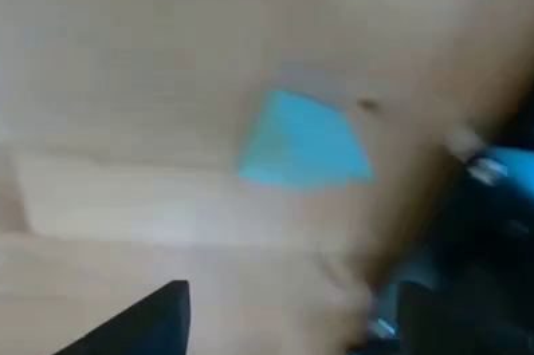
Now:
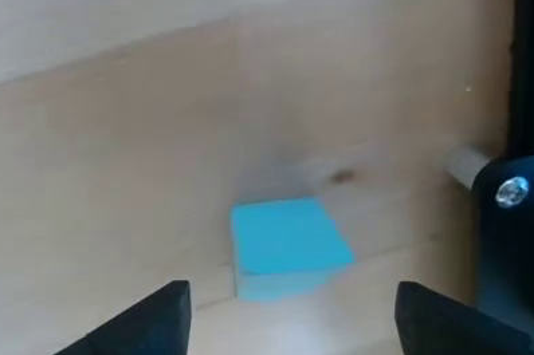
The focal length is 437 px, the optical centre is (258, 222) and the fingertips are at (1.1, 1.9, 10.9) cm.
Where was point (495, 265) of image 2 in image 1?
[445, 226]
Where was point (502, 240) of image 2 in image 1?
[461, 210]
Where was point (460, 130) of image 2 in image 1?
[471, 106]
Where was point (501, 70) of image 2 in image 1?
[524, 75]
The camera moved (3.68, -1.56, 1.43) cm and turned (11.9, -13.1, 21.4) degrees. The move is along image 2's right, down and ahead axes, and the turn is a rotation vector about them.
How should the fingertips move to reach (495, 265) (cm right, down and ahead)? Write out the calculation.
Match in image 1: (445, 226)
Lens distortion: small
Without the rotation = (445, 226) rotated by (-11.9, 13.1, -21.4) degrees = (583, 223)
Disparity in x = 583 - 495 = 88 px
Pixels from centre = 583 - 258 = 325 px
Depth = (focal length × move right - pixels from centre × move ahead) / disparity = (437 × 3.68 - 325 × 1.43) / 88 = (1608.16 - 464.75) / 88 = 1143.41 / 88 = 13.0 cm
Right of the camera = (x - centre x) × depth / focal length = (495 - 258) × 13.0 / 437 = 7.1 cm
Down from the camera = (y - centre y) × depth / focal length = (265 - 222) × 13.0 / 437 = 1.3 cm
Offset = (right, down, depth) - fingertips = (7.1, 1.3, 13.0) - (1.1, 1.9, 10.9) = (6.0, -0.6, 2.1) cm
Between the fingers? no
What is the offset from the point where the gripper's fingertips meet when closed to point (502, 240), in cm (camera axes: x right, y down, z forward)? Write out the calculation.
Match in image 1: (461, 210)
Lens distortion: small
Without the rotation = (461, 210) rotated by (-11.9, 13.1, -21.4) degrees = (592, 200)
Disparity in x = 592 - 502 = 90 px
Pixels from centre = 592 - 258 = 334 px
Depth = (focal length × move right - pixels from centre × move ahead) / disparity = (437 × 3.68 - 334 × 1.43) / 90 = (1608.16 - 477.62) / 90 = 1130.54 / 90 = 12.6 cm
Right of the camera = (x - centre x) × depth / focal length = (502 - 258) × 12.6 / 437 = 7.0 cm
Down from the camera = (y - centre y) × depth / focal length = (240 - 222) × 12.6 / 437 = 0.5 cm
Offset = (right, down, depth) - fingertips = (7.0, 0.5, 12.6) - (1.1, 1.9, 10.9) = (5.9, -1.4, 1.7) cm
Between the fingers? no
